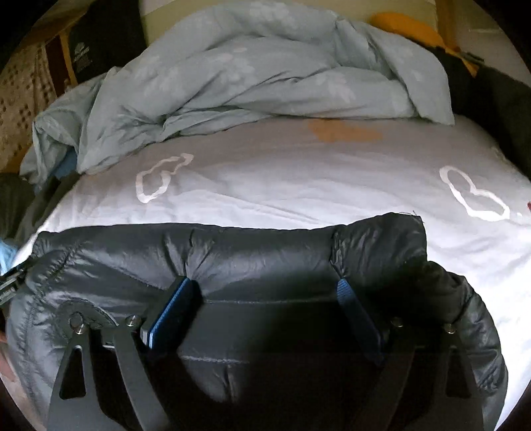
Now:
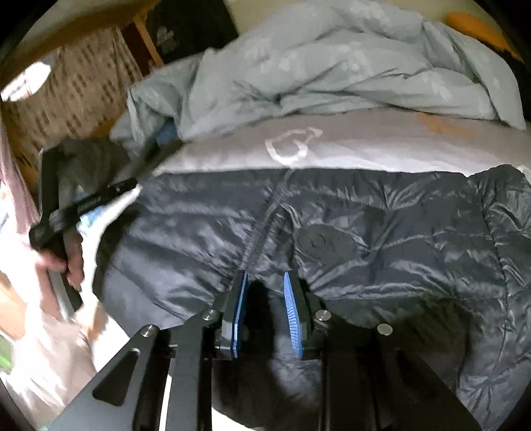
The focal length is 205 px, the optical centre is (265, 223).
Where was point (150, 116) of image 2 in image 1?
[52, 147]
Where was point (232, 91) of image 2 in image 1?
[118, 118]
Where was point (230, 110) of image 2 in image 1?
[114, 140]
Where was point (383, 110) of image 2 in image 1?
[270, 121]
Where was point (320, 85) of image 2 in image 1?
[200, 102]
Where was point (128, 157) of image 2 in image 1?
[34, 194]
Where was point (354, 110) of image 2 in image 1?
[236, 126]
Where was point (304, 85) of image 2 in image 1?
[185, 104]
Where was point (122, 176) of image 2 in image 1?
[25, 220]
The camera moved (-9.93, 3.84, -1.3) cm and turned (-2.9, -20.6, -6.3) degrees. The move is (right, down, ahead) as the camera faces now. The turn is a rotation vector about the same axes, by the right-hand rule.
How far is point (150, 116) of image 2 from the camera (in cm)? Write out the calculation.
Match in image 1: (52, 147)
Lens distortion: too large to triangulate
Depth ≈ 56.3 cm
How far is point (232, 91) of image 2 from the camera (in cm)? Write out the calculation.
Match in image 1: (118, 118)
Lens distortion: too large to triangulate
Depth ≈ 45.1 cm
